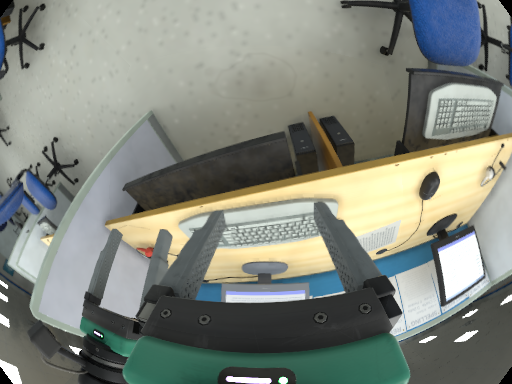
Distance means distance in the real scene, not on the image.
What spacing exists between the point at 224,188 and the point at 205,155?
4.81 inches

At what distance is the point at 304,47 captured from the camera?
2.379ft

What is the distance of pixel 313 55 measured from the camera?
2.470 ft

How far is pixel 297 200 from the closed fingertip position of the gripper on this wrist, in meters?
0.266

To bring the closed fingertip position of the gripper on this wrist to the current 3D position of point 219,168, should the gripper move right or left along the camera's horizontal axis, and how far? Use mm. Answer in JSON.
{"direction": "left", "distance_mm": 110}

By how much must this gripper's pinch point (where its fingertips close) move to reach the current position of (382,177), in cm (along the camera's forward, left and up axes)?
(20.6, -28.9, 5.5)

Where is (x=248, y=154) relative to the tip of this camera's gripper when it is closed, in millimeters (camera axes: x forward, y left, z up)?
(296, 30, 115)

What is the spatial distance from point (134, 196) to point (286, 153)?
0.549 m

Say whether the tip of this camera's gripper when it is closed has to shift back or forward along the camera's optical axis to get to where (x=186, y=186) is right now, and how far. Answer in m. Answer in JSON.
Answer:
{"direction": "forward", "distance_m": 0.380}

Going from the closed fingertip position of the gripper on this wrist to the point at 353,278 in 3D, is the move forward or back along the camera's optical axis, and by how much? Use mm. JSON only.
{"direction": "back", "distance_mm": 95}

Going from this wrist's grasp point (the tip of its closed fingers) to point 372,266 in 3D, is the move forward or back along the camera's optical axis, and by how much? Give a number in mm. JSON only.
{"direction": "back", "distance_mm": 94}

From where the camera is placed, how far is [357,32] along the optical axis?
61.5 cm

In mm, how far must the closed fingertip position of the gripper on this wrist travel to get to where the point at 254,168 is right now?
340

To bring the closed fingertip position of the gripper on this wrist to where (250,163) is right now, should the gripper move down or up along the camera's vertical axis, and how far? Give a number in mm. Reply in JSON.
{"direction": "up", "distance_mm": 95}

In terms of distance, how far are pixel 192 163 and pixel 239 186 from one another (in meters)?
0.153

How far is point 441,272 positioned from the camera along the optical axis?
1.398 feet

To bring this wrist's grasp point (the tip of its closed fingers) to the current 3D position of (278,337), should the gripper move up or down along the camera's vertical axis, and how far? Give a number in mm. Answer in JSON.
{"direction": "down", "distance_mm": 21}

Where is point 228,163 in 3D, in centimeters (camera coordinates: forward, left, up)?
(48.3, 7.2, 7.5)

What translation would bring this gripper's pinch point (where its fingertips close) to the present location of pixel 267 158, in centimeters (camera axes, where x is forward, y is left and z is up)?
(30.5, -1.8, 10.6)

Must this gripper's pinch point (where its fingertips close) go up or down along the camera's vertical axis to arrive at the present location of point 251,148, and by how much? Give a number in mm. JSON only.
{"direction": "up", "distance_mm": 124}
